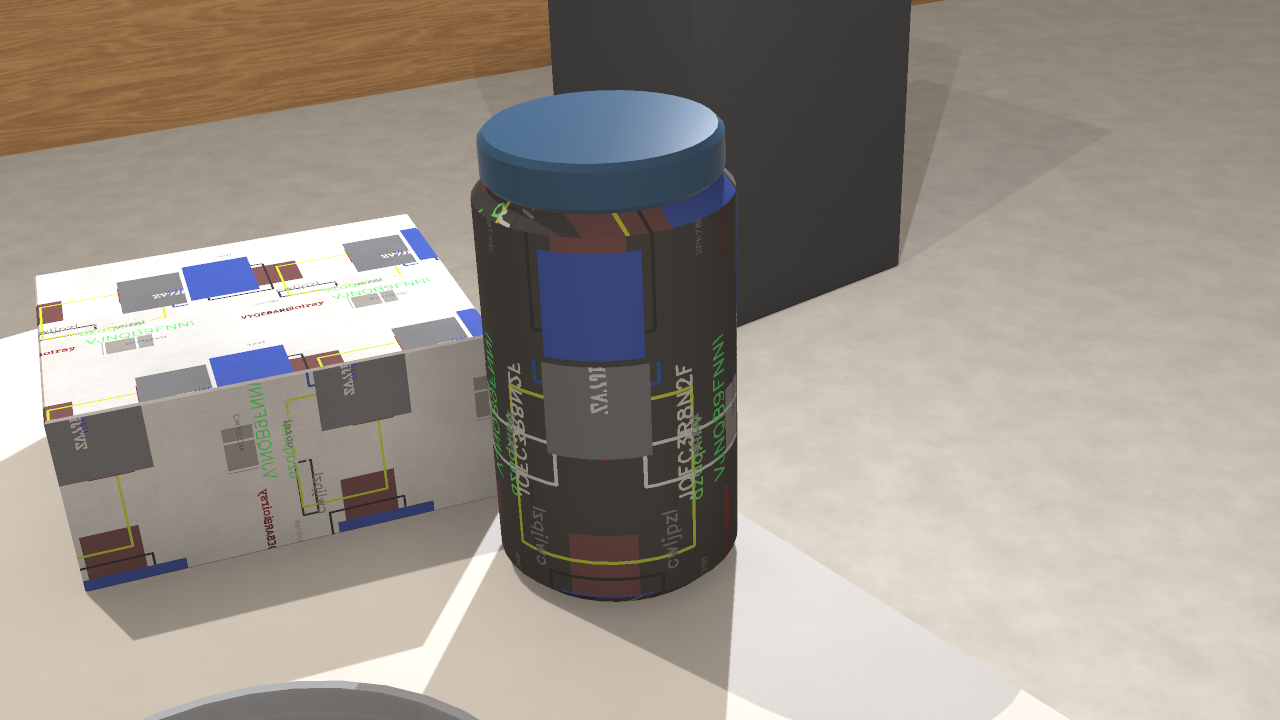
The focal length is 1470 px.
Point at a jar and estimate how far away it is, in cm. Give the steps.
Pixel: (610, 339)
Opposite edges: (601, 90), (610, 601)
Apparent span = √((610 − 601)² + (601 − 90)²) = 511 px
Physical span ≈ 16.2 cm
Depth = focal length × physical span / apparent span = 1470 × 16.2 / 511 = 46.6 cm
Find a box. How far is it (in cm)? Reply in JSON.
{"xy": [259, 396], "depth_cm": 48.4}
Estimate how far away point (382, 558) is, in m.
0.502
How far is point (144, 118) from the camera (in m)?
3.094
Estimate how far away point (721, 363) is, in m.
0.451
